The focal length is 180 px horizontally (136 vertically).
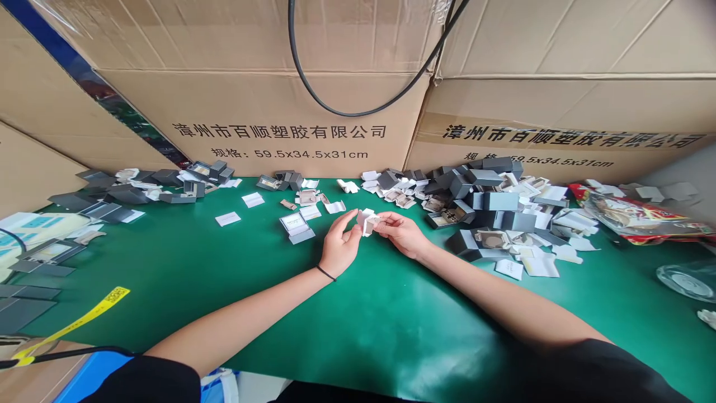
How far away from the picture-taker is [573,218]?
1.153ft

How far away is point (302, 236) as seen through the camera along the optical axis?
0.339m

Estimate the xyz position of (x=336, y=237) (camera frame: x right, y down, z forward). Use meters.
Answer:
(-0.036, 0.080, 0.307)

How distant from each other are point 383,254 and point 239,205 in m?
0.386

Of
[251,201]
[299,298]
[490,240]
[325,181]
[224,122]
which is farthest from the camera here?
[325,181]

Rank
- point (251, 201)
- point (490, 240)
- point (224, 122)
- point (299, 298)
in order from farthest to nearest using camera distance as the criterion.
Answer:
point (251, 201), point (224, 122), point (490, 240), point (299, 298)

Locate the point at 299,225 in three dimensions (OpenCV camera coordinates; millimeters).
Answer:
(-125, 65, 385)

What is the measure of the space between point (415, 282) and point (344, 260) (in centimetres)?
13.9

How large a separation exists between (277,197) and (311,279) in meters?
0.296

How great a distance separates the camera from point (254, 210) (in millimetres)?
440

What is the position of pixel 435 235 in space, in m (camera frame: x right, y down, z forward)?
(0.175, 0.098, 0.401)

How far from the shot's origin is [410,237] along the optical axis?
0.991 ft

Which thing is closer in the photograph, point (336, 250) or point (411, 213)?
point (336, 250)

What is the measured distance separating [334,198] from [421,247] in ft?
0.950

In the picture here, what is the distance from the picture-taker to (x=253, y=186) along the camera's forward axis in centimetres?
51.0

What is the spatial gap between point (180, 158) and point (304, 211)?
0.464 m

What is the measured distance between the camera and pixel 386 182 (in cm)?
47.5

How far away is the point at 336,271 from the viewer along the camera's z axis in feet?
0.940

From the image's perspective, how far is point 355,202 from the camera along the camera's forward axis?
0.484 metres

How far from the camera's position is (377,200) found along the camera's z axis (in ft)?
1.538

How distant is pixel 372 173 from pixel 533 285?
43.7cm

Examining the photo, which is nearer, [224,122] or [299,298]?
[299,298]

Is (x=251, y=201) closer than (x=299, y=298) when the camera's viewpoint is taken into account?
No
